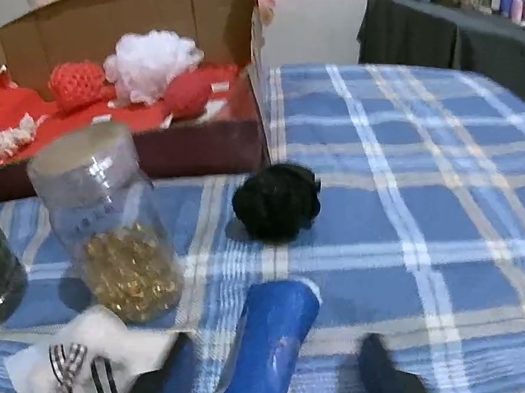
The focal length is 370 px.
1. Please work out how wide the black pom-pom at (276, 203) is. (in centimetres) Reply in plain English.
The span of the black pom-pom at (276, 203) from edge to edge is 4.3 centimetres.
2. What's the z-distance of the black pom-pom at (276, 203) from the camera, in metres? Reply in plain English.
From the viewpoint of this photo, the black pom-pom at (276, 203) is 0.164 metres away.
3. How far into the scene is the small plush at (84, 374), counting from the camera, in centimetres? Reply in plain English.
The depth of the small plush at (84, 374) is 11.1 centimetres.
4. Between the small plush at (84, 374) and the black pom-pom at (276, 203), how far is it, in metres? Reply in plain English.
Measured point to point, the black pom-pom at (276, 203) and the small plush at (84, 374) are 0.108 metres apart.
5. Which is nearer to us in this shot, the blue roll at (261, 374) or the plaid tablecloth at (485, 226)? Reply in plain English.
Depth-wise, of the blue roll at (261, 374) and the plaid tablecloth at (485, 226), the nearer is the blue roll.
